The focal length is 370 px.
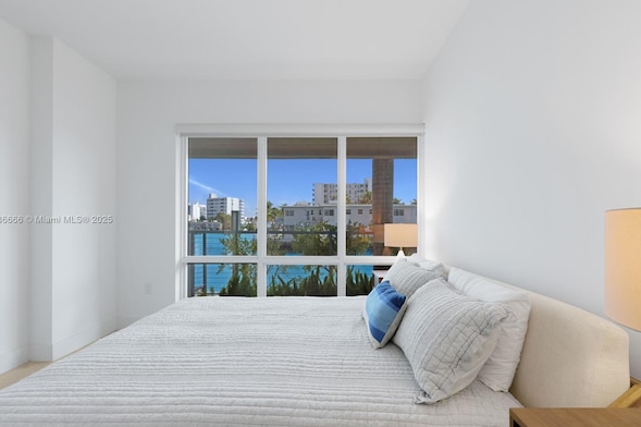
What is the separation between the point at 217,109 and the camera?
398cm

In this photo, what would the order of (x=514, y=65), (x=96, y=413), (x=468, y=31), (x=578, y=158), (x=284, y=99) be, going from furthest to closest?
1. (x=284, y=99)
2. (x=468, y=31)
3. (x=514, y=65)
4. (x=578, y=158)
5. (x=96, y=413)

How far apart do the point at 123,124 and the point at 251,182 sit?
1472mm

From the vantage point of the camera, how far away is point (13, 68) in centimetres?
296

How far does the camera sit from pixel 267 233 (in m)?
4.09

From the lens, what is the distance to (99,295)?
3.73 metres

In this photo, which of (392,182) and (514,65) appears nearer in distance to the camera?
(514,65)

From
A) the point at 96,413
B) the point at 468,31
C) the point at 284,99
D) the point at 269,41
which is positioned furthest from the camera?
the point at 284,99

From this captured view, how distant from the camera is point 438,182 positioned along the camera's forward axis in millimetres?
3393

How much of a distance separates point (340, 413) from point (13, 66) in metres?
3.52

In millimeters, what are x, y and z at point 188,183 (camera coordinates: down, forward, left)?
(-327, 4130, 1448)

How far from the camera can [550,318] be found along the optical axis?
1.29 meters

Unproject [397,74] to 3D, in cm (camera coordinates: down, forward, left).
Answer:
(-139, 379, -78)

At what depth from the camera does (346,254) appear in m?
4.07

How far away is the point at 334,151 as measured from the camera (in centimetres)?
406

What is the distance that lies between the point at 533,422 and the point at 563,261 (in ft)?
2.74

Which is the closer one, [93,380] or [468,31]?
[93,380]

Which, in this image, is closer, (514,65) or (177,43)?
(514,65)

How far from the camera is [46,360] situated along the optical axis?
307 centimetres

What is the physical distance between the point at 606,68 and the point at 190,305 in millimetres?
2461

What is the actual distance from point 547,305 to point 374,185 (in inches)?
110

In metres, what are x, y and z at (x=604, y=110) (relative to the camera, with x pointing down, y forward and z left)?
(-0.36, 1.33, -1.00)

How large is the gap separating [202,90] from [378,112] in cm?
186
